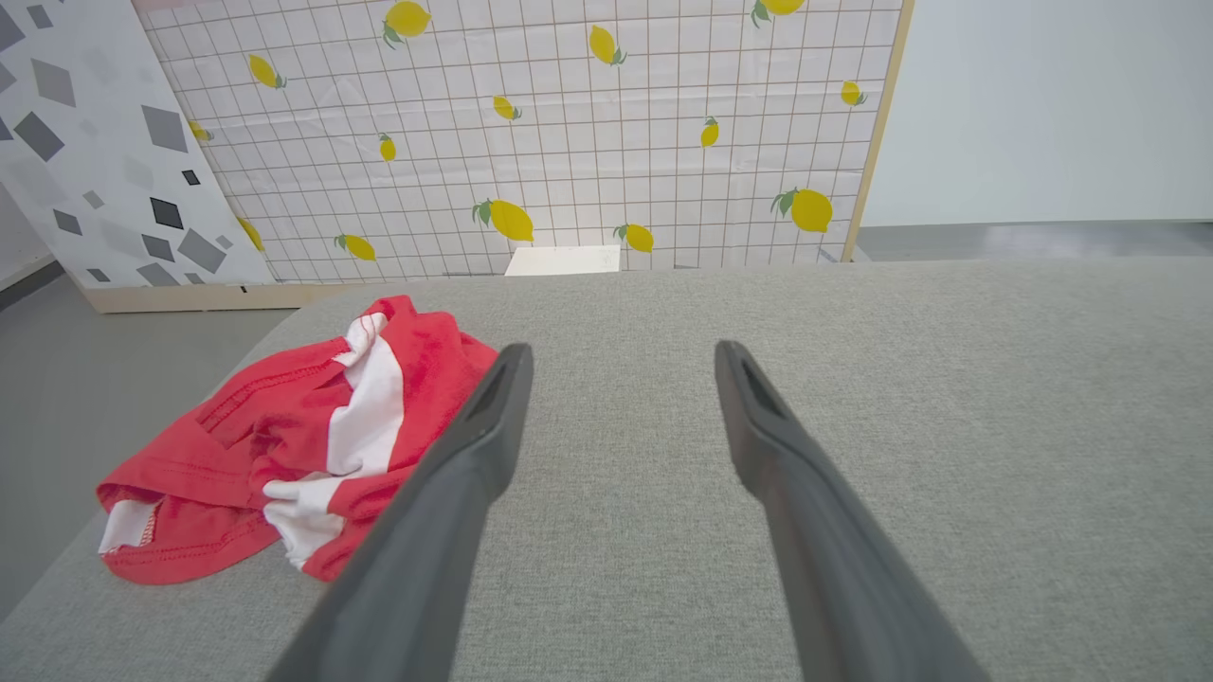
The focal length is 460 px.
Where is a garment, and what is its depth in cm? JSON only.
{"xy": [288, 457], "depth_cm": 20.6}
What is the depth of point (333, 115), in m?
0.829
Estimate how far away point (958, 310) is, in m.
0.353
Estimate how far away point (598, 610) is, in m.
0.198
